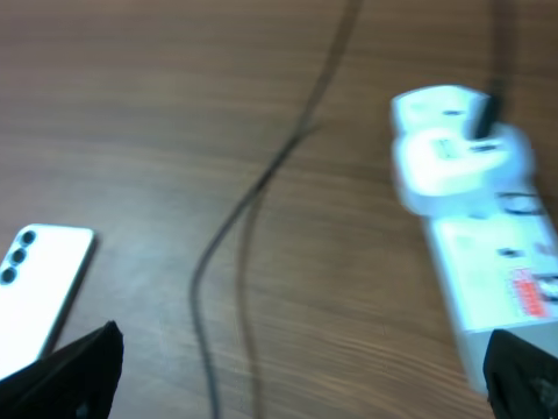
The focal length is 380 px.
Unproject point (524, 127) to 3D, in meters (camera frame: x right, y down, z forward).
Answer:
(0.181, -0.060, 0.264)

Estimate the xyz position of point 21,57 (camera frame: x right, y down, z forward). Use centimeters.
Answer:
(-30.1, -17.8, 46.0)

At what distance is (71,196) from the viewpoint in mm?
336

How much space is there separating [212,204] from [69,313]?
129mm

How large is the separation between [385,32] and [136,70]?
25.3cm

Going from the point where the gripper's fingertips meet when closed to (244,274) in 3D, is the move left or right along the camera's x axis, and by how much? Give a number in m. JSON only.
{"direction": "left", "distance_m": 0.030}

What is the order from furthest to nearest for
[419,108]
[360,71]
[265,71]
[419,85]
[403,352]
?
[265,71] > [360,71] > [419,85] > [419,108] > [403,352]

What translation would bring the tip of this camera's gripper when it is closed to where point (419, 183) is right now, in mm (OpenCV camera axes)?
(73, -49, 113)

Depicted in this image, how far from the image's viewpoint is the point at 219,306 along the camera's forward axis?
0.844ft

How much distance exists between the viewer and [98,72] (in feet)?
1.352

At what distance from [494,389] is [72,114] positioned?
0.420m

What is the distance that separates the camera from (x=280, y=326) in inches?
9.49

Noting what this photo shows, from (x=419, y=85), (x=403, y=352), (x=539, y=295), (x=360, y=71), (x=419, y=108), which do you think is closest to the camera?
(x=539, y=295)

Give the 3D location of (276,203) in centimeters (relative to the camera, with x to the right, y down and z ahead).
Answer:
(-0.2, -0.5, 28.4)

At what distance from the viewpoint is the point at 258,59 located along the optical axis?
1.195 feet

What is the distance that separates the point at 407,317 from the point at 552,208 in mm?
120

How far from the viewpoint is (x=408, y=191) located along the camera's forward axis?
0.218m

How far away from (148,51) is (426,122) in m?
0.304

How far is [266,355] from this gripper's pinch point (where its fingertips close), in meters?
0.152

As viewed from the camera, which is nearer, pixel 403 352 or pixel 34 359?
pixel 403 352

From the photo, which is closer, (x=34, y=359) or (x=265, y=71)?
(x=34, y=359)

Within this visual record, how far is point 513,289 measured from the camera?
0.633ft

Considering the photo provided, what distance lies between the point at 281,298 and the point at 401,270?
0.263 feet

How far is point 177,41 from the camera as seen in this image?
0.407 m

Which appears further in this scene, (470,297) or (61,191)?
(61,191)

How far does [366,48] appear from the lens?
339mm

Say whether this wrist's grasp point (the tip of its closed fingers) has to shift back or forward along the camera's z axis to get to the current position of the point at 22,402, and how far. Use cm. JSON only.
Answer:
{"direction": "back", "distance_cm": 2.9}
